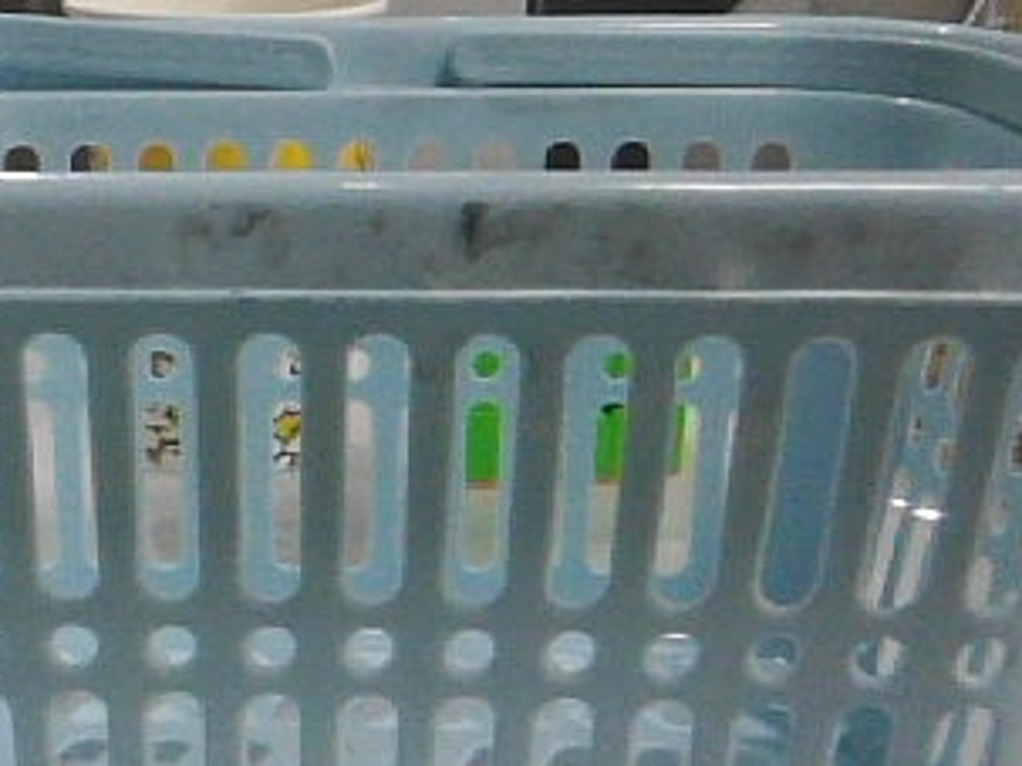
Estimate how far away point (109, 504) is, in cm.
30.5
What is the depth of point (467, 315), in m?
0.285
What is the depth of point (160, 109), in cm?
46.5
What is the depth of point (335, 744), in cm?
32.7
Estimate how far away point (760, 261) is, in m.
0.261
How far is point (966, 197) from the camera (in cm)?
25.7
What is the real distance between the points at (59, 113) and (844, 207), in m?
0.267
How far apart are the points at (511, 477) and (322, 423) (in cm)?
3.5
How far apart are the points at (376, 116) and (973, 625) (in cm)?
23.1
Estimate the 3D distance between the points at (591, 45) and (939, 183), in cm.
22.1
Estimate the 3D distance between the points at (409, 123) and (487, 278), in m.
0.218
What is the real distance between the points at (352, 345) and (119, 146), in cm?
20.6
